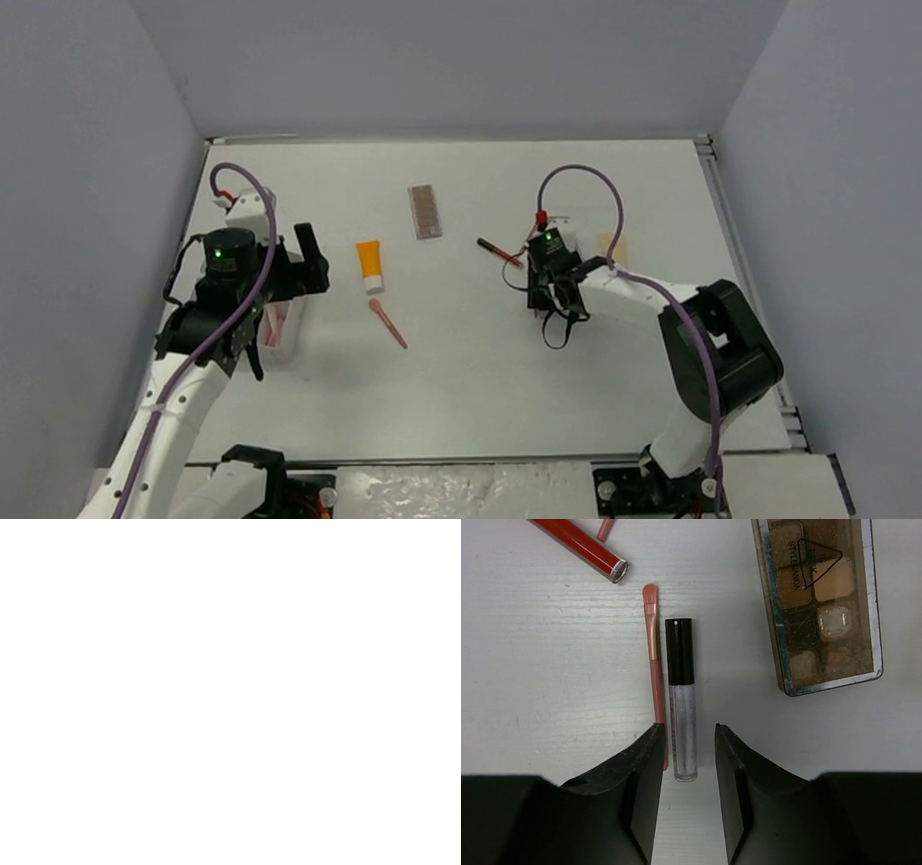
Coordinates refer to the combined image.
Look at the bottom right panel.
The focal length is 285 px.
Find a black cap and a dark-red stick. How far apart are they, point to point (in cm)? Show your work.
Black cap: pixel (680, 652), depth ≈ 14.6 cm
Dark-red stick: pixel (580, 543), depth ≈ 13.6 cm
Offset in the image plane ≈ 7.1 cm
Depth offset = 14.6 − 13.6 = 1.0 cm
Distance = √(offset in the image plane² + depth offset²) = √(7.1² + 1.0²) = 7.2 cm
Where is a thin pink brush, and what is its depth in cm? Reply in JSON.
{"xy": [653, 663], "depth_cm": 15.4}
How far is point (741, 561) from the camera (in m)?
0.14
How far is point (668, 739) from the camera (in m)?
0.17
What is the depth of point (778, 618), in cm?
14.1
